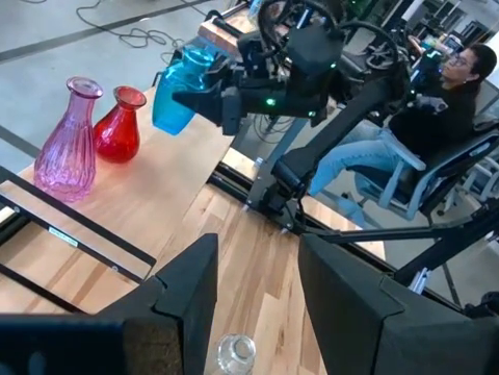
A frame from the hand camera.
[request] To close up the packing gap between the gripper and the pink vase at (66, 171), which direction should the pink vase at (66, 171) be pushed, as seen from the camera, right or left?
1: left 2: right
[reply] 2
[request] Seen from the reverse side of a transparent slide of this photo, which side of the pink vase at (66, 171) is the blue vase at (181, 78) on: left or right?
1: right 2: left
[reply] 2
